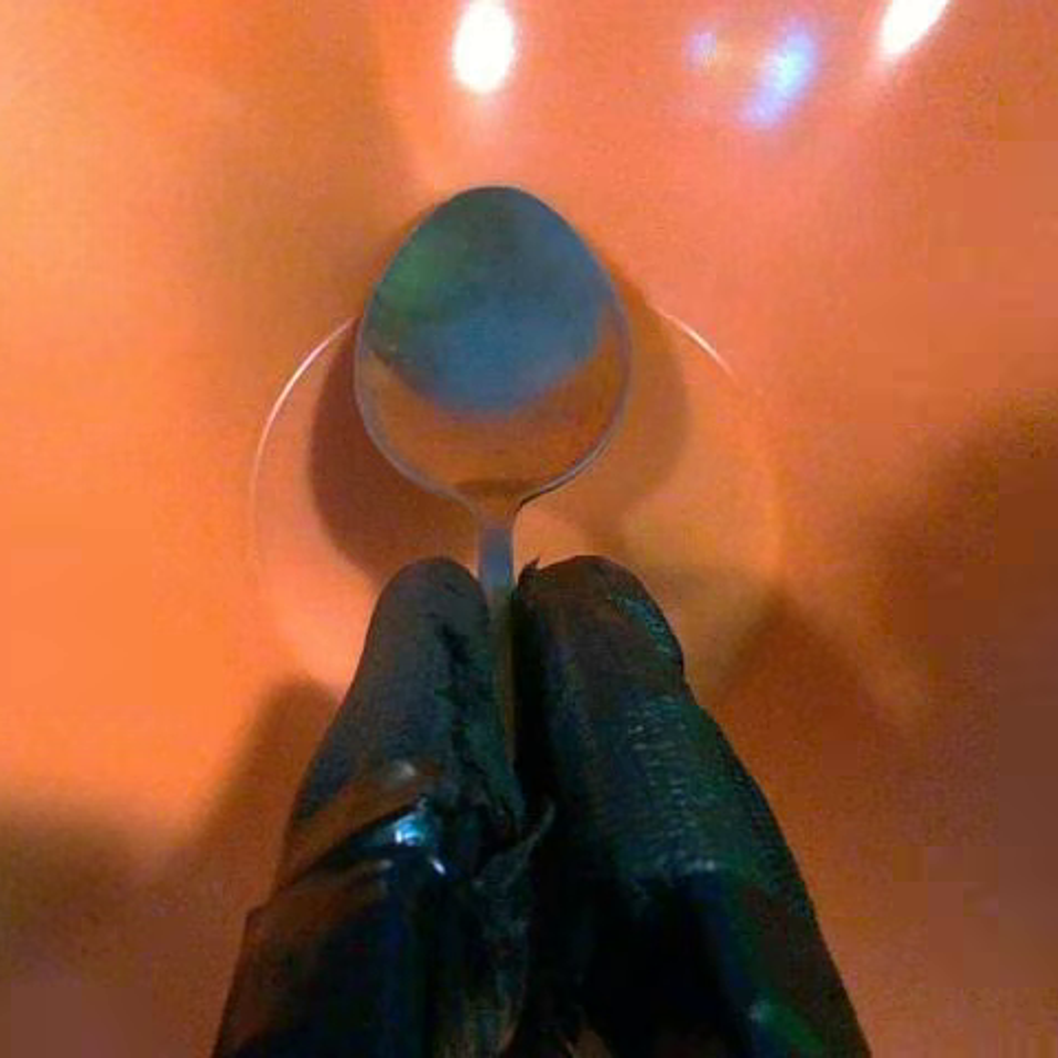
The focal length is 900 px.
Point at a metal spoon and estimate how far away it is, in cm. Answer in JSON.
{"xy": [492, 364], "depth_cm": 13.0}
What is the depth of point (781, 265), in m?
0.14
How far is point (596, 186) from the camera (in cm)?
13.6
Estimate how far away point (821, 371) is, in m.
0.14
